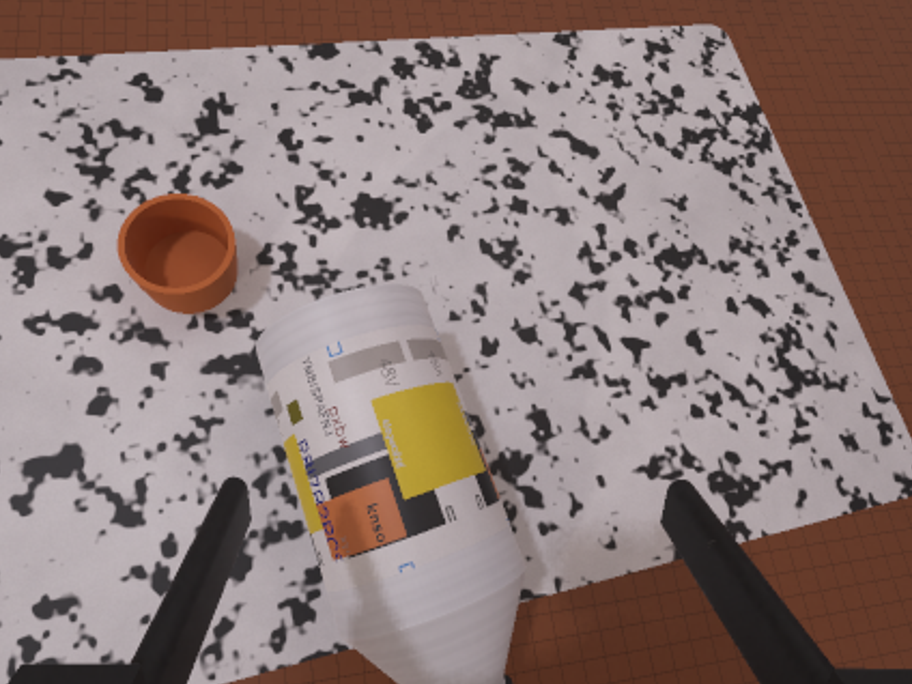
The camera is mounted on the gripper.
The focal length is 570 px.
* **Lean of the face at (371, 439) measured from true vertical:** 76°
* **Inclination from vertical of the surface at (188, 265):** 90°
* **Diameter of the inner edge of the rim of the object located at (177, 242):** 0.04 m
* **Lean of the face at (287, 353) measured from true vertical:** 43°
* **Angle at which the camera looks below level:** 67°
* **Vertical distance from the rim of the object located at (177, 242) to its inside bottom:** 0.02 m
